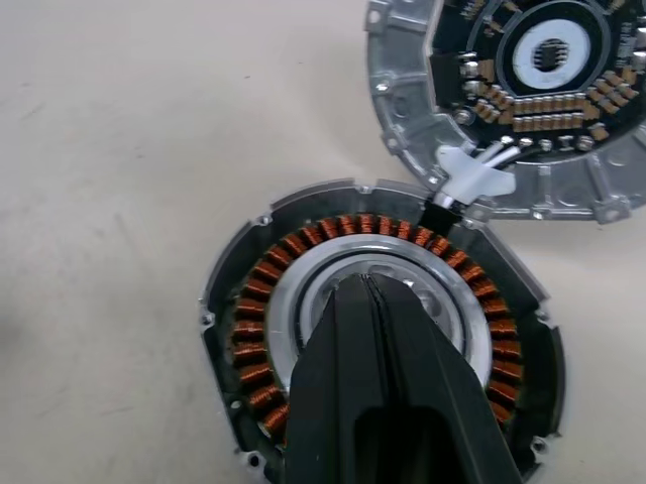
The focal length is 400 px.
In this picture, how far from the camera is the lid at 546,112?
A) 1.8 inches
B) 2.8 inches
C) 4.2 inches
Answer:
C
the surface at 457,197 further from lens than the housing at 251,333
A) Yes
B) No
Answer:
A
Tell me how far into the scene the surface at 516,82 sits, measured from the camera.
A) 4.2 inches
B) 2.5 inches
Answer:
A
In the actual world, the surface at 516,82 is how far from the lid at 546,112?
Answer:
0.5 inches.
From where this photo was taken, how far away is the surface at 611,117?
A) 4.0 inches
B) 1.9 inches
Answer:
A
